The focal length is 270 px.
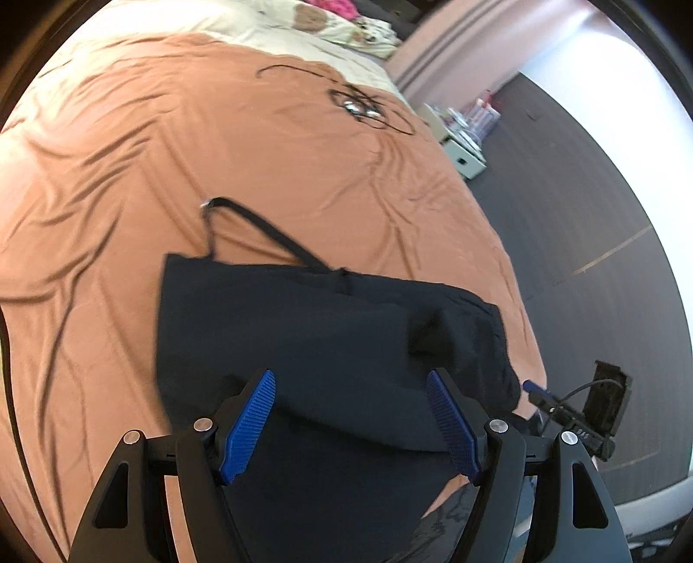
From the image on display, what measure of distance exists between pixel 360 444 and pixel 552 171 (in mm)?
1632

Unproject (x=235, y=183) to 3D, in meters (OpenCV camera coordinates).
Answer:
(-0.125, -0.131, 0.262)

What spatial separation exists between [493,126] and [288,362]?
186.1 centimetres

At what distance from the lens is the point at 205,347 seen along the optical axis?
0.529 feet

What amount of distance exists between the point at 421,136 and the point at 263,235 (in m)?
0.572

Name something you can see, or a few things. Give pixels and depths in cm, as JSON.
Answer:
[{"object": "orange bedspread", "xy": [217, 143], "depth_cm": 26.5}]

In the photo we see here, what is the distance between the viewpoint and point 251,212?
0.262m

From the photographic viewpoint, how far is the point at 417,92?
3.691 ft

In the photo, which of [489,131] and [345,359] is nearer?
[345,359]

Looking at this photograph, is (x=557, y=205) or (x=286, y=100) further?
(x=557, y=205)

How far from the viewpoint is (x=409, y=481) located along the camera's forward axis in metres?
0.204

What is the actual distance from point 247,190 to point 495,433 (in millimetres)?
304

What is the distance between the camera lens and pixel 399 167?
1.468 feet

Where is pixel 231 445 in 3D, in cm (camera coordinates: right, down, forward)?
(-3.3, 4.2, 6.3)

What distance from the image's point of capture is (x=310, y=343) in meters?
0.192

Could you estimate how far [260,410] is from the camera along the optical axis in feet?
0.292

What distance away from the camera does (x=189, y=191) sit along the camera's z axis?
228 mm

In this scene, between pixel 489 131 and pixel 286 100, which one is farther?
pixel 489 131
